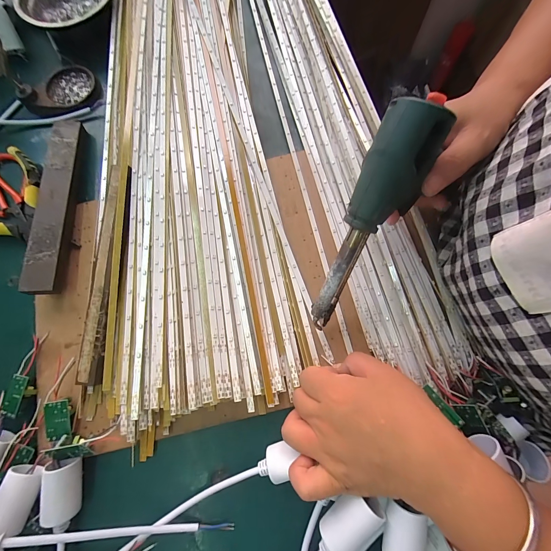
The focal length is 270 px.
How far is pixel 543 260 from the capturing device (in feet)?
0.501

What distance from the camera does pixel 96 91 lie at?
1.148 ft

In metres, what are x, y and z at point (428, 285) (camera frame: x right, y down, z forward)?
(0.152, 0.010, 0.266)

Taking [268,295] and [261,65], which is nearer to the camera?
[268,295]

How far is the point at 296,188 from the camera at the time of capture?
30.5 cm

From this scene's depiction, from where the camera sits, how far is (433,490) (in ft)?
0.524

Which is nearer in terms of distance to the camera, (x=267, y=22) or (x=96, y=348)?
(x=96, y=348)

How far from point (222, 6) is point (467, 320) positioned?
1.501 ft

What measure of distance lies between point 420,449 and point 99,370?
266 mm

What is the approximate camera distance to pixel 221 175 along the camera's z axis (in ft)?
0.945

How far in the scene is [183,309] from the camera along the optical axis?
24.3 cm

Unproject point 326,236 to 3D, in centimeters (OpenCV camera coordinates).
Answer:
(5.5, -4.2, 29.0)

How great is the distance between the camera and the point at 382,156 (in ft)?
0.600

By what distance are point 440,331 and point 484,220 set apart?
0.378 ft

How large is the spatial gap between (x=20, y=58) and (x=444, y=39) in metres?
1.088

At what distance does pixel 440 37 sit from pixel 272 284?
106.6cm

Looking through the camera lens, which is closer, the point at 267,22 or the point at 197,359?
the point at 197,359

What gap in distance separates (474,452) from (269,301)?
0.599 feet

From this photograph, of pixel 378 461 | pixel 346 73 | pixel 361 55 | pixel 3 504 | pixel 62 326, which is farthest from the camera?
pixel 361 55

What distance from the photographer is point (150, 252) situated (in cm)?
26.2

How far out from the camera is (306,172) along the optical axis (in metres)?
0.309

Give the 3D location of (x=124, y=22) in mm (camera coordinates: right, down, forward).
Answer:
(-187, -313, 333)

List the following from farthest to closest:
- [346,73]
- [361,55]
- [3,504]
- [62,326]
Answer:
1. [361,55]
2. [346,73]
3. [62,326]
4. [3,504]
